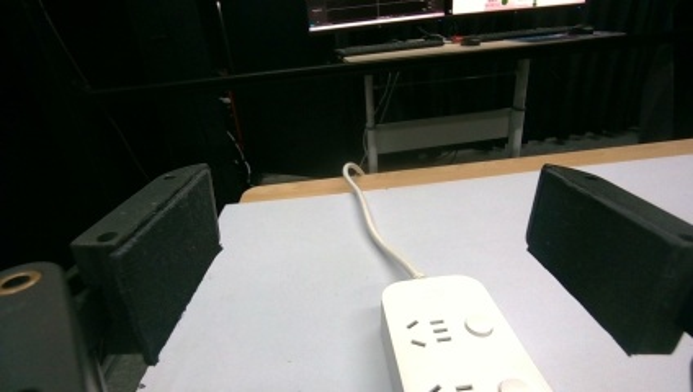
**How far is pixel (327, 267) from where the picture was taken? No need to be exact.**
32 cm

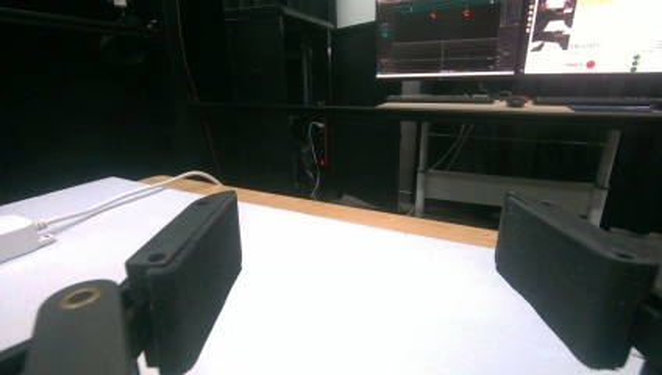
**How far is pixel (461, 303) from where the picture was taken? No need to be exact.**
30 cm

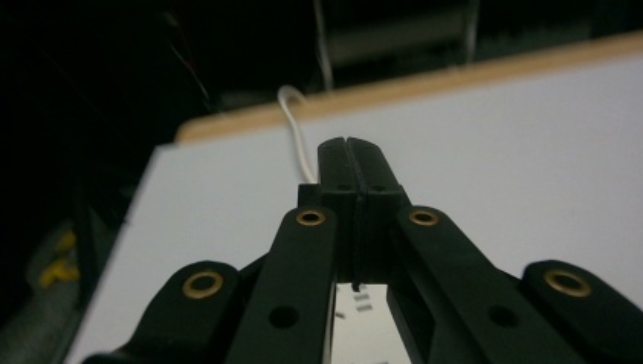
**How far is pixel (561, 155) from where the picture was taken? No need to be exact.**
29 cm

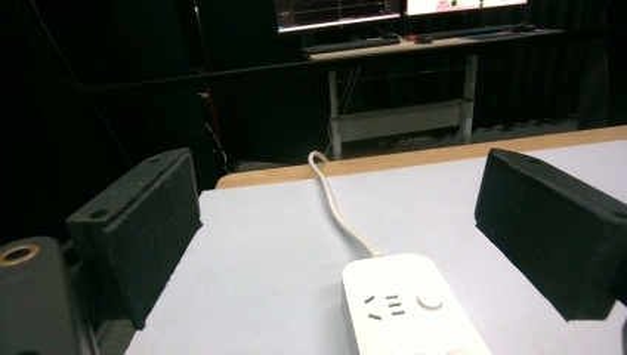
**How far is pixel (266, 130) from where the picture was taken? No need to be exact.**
219 cm

